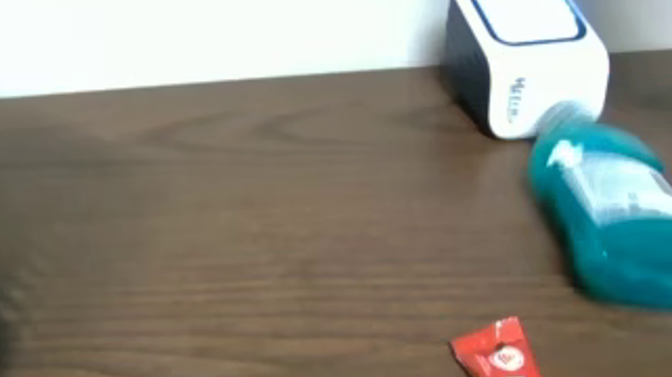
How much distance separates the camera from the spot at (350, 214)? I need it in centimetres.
43.4 centimetres or so.
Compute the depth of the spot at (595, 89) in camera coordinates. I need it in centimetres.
50.8 centimetres.
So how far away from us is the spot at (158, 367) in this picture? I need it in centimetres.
It's about 31.5 centimetres away.
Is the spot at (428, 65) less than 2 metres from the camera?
yep
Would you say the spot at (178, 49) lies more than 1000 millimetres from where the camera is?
nope
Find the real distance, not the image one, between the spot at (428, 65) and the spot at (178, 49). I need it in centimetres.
Close to 22.1 centimetres.
